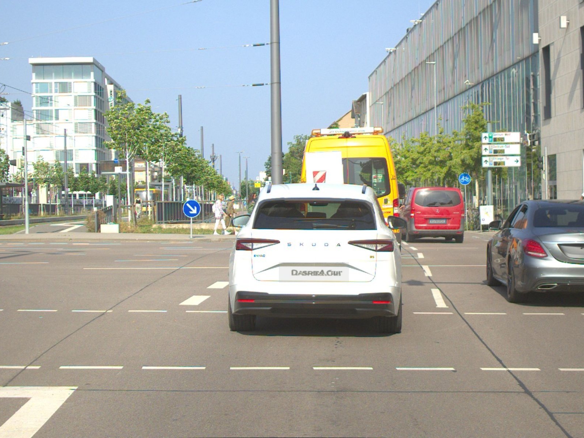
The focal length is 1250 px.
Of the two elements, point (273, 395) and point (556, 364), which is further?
point (556, 364)

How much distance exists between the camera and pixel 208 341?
1264 centimetres

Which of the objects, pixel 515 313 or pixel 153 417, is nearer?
pixel 153 417

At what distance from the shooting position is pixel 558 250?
51.6ft

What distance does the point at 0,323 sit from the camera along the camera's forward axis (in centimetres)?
1416

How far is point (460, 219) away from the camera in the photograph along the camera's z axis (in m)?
40.4

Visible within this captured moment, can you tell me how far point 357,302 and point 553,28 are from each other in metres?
54.9

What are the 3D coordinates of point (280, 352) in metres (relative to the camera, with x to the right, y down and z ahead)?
(-0.11, 1.26, 11.98)

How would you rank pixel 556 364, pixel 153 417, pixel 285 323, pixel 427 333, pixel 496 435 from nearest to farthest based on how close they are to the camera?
pixel 496 435
pixel 153 417
pixel 556 364
pixel 285 323
pixel 427 333

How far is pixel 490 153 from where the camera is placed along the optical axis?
63.4 m

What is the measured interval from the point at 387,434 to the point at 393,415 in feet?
1.86

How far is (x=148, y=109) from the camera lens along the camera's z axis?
54036 mm

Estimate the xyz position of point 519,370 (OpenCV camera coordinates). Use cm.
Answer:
(197, 130, 1088)

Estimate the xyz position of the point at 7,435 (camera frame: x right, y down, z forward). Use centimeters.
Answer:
(-179, 136, 787)

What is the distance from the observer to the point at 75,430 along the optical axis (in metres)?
8.10

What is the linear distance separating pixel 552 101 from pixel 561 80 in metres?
2.49

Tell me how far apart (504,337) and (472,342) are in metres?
0.57

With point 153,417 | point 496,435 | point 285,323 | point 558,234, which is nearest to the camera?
point 496,435

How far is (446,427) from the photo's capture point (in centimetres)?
840

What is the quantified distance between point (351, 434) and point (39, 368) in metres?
3.64

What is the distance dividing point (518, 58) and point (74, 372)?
66206 mm

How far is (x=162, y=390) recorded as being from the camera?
9.62 meters

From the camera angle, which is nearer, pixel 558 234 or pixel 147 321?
pixel 147 321
